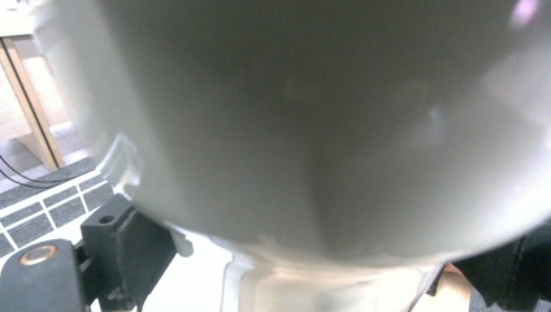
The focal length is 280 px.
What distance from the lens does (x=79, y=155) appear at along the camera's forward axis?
5.271ft

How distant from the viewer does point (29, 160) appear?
4.839 feet

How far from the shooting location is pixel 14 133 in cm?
128.7

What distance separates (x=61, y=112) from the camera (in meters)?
1.385

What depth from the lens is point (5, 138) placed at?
4.170 ft

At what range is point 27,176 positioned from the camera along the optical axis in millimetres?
1398

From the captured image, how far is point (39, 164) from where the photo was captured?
1470 millimetres

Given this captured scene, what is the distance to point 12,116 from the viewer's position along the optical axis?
1.248 m

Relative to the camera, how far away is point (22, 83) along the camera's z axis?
3.916 ft
